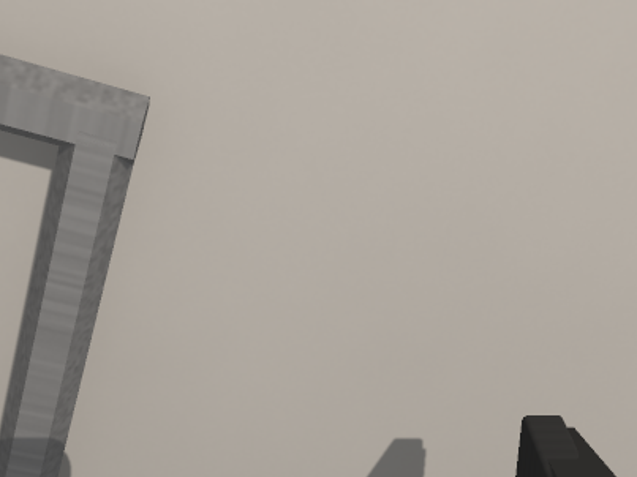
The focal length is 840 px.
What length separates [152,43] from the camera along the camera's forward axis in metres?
0.11

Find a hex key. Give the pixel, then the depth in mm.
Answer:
(62, 258), 114 mm

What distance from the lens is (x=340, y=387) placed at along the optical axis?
137 mm

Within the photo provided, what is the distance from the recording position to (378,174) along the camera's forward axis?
122 millimetres

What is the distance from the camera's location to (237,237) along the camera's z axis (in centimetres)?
12.4

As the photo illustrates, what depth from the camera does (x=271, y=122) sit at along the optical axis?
0.385 ft

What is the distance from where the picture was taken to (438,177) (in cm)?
12.3
